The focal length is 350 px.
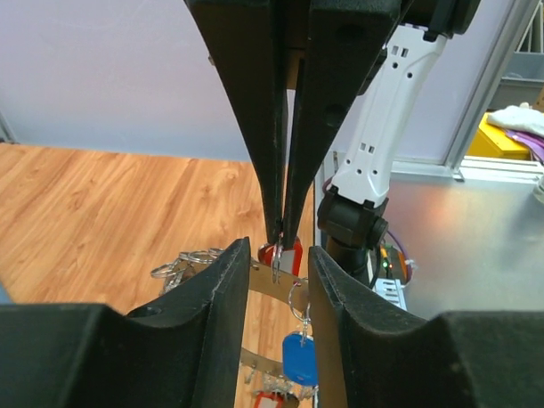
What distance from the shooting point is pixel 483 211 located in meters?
0.645

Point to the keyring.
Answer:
(265,280)

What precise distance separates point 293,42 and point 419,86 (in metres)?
0.316

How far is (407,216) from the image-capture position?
0.629 meters

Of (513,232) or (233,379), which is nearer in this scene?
(233,379)

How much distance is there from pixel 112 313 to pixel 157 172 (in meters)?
0.702

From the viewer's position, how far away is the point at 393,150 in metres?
0.405

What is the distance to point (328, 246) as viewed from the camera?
50.8 centimetres

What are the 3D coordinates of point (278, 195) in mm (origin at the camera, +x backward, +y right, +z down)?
(-148, 3, -4)

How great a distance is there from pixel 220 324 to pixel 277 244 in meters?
0.089

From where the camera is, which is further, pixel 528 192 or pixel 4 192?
pixel 528 192

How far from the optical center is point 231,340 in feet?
0.326

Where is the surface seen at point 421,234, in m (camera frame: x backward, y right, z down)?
(-0.596, 0.259, 0.053)

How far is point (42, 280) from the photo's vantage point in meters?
0.503

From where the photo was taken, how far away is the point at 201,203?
637 millimetres

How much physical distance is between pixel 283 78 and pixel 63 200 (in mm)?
644

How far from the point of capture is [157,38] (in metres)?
0.649

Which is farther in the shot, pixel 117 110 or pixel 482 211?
pixel 117 110
